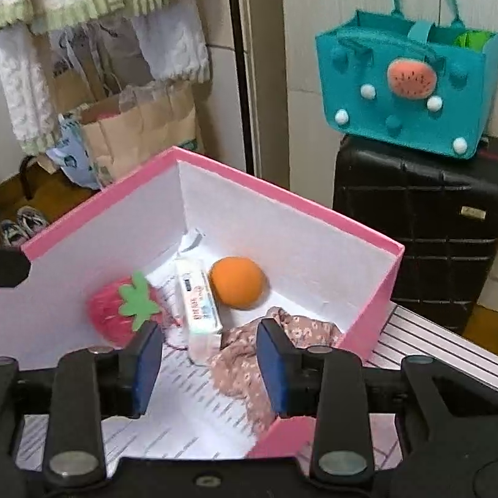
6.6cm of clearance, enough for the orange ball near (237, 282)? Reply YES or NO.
YES

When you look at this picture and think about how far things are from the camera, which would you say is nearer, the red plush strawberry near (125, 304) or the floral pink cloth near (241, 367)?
Comparing the red plush strawberry near (125, 304) and the floral pink cloth near (241, 367), the smaller distance from the camera belongs to the floral pink cloth.

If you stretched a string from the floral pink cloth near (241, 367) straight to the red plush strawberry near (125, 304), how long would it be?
The estimated distance from the red plush strawberry near (125, 304) to the floral pink cloth near (241, 367) is 10.4cm.

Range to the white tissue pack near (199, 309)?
The camera sees the white tissue pack near (199, 309) at a depth of 32.8cm.

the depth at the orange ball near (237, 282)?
The distance between the lens and the orange ball near (237, 282) is 35.7cm.

